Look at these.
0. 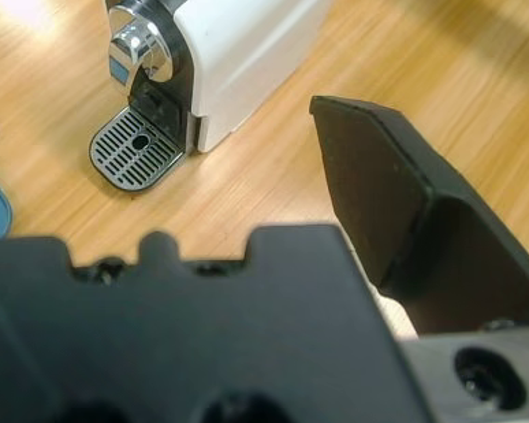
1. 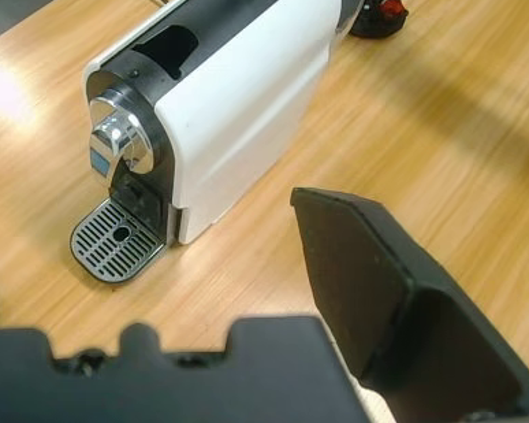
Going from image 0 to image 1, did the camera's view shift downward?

No

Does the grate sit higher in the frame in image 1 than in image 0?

No

